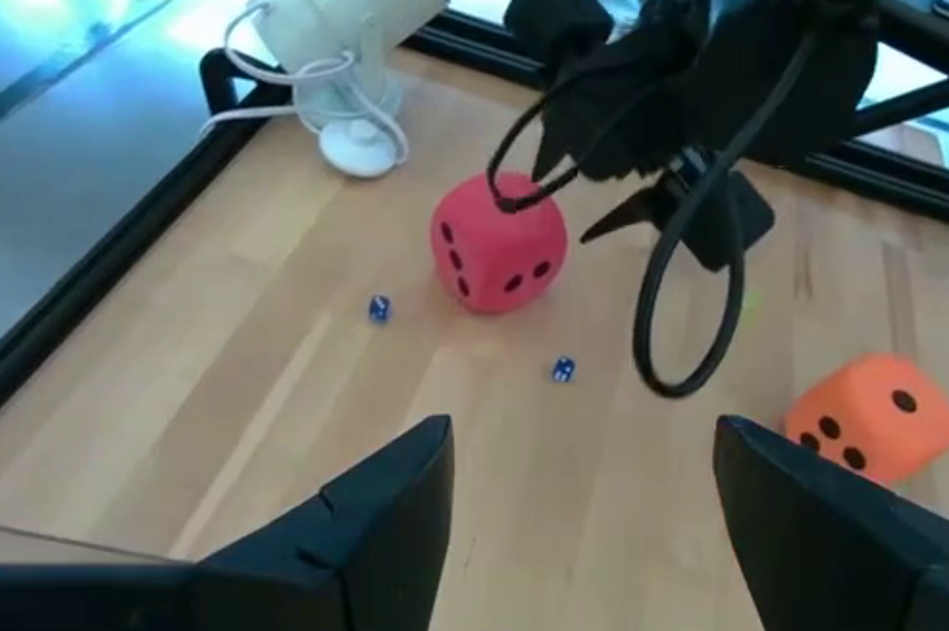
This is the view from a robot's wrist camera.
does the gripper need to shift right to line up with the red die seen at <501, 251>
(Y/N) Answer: N.
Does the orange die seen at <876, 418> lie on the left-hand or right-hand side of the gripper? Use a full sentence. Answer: To grasp the orange die seen at <876, 418>, the jaws have to slide right.
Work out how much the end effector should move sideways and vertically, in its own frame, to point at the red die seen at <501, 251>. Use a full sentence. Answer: The alignment correction needed for the red die seen at <501, 251> in the gripper frame is 2.6 centimeters left and 4.2 centimeters down.
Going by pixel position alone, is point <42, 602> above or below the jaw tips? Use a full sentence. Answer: In the photo, point <42, 602> is below the jaw tips.
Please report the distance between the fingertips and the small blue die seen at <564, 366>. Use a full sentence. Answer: The distance from the fingertips to the small blue die seen at <564, 366> is 38.2 centimeters.
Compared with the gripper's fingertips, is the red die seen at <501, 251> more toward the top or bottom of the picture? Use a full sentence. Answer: The red die seen at <501, 251> is nearer the top of the picture than the gripper's fingertips.
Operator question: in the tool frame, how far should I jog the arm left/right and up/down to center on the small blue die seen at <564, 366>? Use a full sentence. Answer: The alignment correction needed for the small blue die seen at <564, 366> in the gripper's frame is 2.3 centimeters right and 13.4 centimeters down.
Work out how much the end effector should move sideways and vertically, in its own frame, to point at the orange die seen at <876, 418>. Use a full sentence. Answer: The in-plane displacement from the gripper axis to the orange die seen at <876, 418> amounts to 23.1 centimeters right and 14.1 centimeters down.
